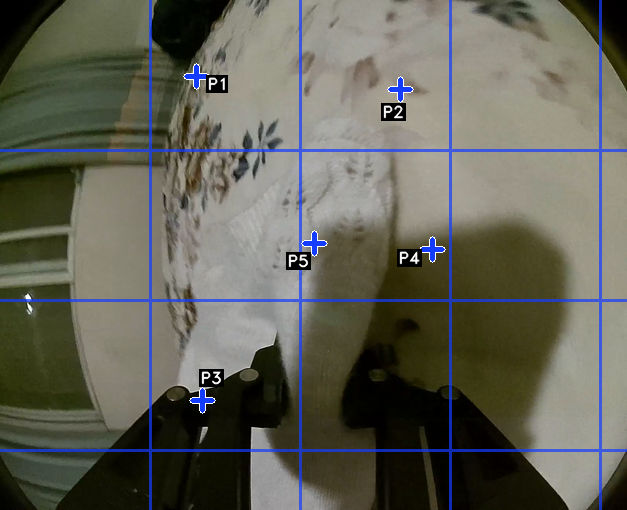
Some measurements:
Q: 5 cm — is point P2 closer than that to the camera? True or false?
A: False.
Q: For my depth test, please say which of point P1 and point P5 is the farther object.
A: Point P1.
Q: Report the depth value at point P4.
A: About 9.6 cm.
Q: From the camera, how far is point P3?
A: About 6.7 cm.
